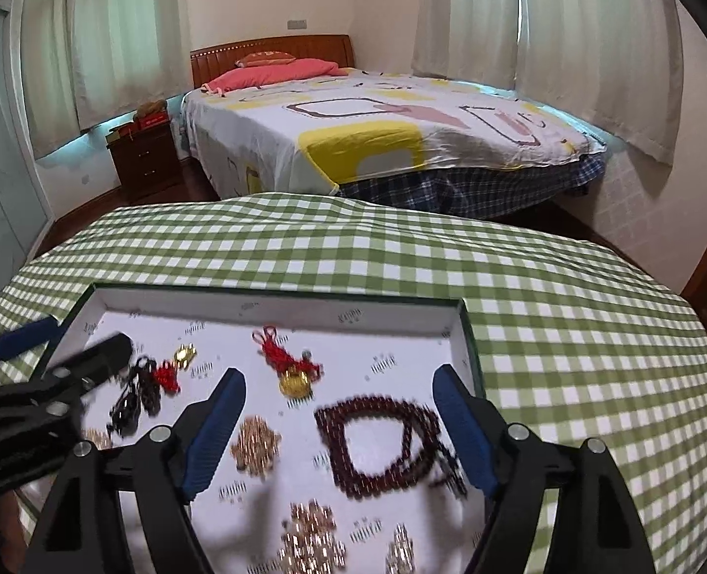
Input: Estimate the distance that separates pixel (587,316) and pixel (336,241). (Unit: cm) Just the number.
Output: 26.1
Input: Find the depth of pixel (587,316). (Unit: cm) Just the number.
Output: 22.7
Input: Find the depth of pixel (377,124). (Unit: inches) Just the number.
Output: 17.2
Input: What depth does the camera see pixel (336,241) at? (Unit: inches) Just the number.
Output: 11.1
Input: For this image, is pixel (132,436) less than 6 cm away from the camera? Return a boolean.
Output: false
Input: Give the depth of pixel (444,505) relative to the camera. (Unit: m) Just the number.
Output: 0.126
